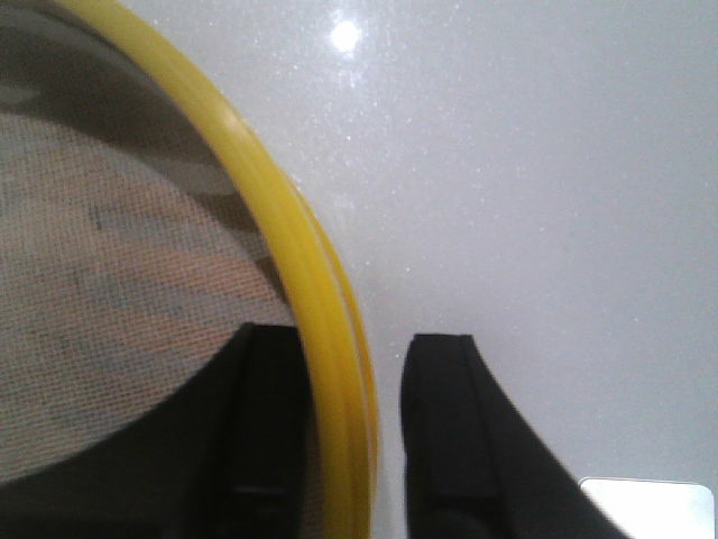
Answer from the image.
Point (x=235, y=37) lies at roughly 16.8 cm from the camera.
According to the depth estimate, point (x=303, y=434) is 8.3 cm from the camera.
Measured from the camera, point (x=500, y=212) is 15.9 cm away.
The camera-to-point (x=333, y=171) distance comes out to 16.2 cm.
